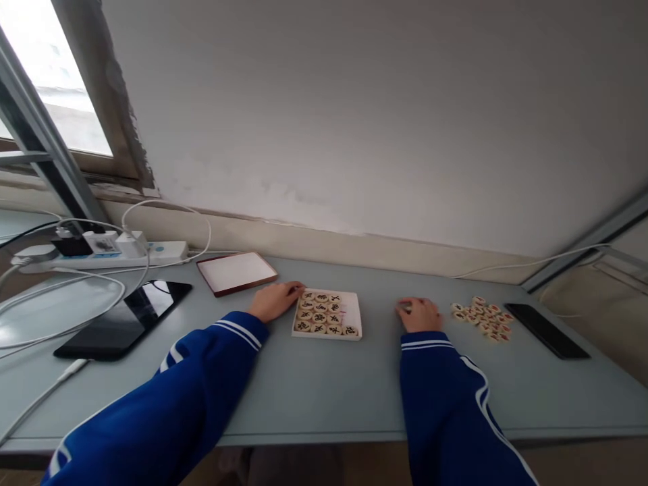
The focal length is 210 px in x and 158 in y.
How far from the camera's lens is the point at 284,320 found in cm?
36.3

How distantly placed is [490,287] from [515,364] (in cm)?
32.3

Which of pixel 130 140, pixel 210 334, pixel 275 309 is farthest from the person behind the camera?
pixel 130 140

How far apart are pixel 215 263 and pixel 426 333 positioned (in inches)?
17.74

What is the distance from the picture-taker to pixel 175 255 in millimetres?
463

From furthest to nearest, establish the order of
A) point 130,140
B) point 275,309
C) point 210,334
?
point 130,140 > point 275,309 > point 210,334

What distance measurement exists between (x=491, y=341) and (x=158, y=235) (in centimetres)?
80.6

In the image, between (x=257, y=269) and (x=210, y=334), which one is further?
(x=257, y=269)

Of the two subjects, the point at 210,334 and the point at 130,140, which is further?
the point at 130,140

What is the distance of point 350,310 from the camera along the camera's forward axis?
1.351ft

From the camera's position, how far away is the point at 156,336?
1.062 ft

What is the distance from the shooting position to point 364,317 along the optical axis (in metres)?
0.431

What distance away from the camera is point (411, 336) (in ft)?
1.130

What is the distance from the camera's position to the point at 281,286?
38.9cm

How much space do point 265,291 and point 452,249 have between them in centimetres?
49.6

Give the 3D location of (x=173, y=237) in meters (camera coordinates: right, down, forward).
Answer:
(-0.362, -0.019, 0.548)

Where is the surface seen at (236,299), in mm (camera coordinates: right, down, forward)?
(-157, 136, 400)

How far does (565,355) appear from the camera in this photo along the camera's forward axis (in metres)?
0.381

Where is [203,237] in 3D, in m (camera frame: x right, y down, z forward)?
(-0.282, -0.017, 0.528)

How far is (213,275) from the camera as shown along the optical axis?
1.472 ft

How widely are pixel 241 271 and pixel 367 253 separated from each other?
0.295 meters

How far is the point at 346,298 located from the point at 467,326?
10.48 inches
